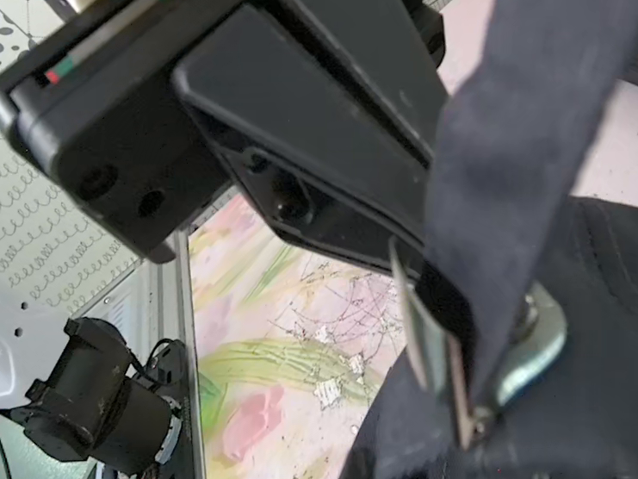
How far is the surface at x=322, y=435 from the surface at x=73, y=243?
Answer:
487 millimeters
Which one is deeper in the image, the surface at x=182, y=429 or the surface at x=160, y=125?
Answer:
The surface at x=182, y=429
How far back from the lens is the surface at x=281, y=376?
Answer:
536 millimeters
Checking: how far is the surface at x=320, y=314 from the surface at x=182, y=429?
Answer:
158 millimeters
I need to know which is nearer the camera, the surface at x=322, y=435 or the surface at x=320, y=314.
Answer:
The surface at x=322, y=435
